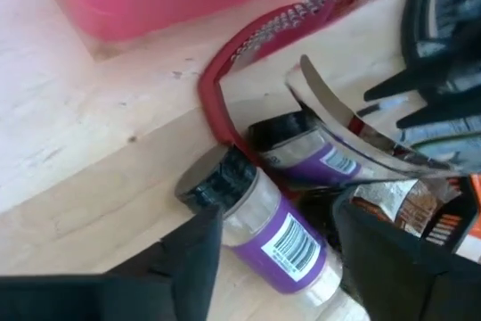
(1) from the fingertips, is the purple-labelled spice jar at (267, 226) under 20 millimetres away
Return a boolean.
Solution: False
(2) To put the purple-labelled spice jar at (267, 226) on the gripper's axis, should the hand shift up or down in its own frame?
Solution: Down
